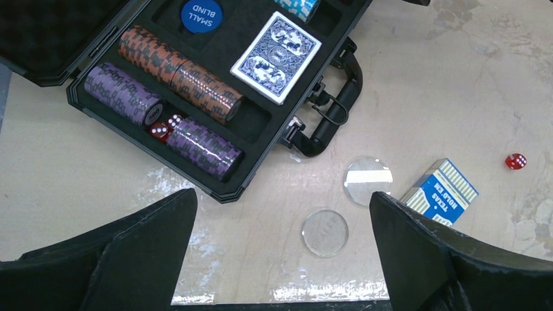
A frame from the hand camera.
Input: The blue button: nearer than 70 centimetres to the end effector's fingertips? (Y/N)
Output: Y
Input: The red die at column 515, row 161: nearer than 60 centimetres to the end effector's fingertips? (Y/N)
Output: Y
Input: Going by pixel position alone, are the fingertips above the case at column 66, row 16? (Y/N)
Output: N
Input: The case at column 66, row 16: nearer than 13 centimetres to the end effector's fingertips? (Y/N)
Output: N
